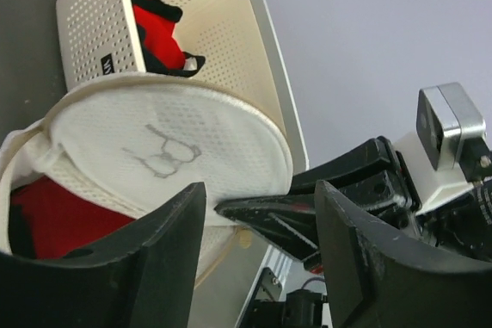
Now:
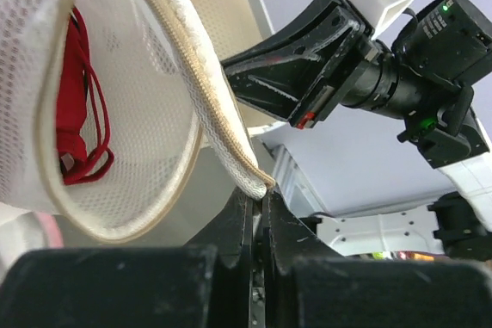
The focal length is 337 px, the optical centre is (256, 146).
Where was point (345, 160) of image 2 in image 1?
hidden
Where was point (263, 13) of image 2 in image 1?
[281, 67]
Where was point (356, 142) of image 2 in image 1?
hidden
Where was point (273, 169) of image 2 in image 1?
hidden
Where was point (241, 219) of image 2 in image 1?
on the gripper
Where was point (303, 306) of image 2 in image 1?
on the gripper
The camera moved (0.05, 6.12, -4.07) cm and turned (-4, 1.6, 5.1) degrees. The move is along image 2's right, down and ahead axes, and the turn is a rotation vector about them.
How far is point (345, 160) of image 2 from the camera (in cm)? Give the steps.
In image 1: hidden, so can't triangulate
Estimated depth ≈ 88.5 cm
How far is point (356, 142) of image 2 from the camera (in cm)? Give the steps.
In image 1: hidden, so can't triangulate
Estimated depth ≈ 84.1 cm
